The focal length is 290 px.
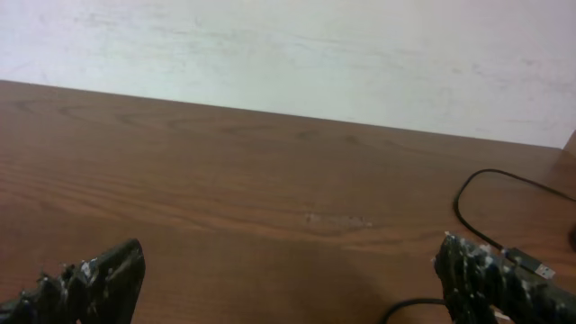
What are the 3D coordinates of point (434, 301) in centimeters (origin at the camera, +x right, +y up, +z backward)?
(14.2, -13.3, -27.5)

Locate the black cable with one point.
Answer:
(456, 206)

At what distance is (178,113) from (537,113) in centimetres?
71.6

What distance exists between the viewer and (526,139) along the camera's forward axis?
61.3cm

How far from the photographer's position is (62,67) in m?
0.596

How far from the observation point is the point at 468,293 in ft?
0.266

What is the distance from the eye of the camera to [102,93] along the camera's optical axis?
0.615 m

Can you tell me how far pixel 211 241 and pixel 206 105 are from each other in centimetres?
37.2

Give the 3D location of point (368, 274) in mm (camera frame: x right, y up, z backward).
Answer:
(84, -115, -295)

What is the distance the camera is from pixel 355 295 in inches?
10.73

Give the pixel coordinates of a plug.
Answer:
(537, 268)

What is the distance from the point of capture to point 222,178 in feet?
1.325

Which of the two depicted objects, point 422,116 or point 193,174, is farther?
point 422,116

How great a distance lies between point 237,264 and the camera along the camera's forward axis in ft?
0.945

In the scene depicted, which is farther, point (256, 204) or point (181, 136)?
point (181, 136)

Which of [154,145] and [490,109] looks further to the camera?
[490,109]

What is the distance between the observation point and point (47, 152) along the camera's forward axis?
413mm

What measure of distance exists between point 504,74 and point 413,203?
36.2 cm

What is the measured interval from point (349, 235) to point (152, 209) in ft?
0.760
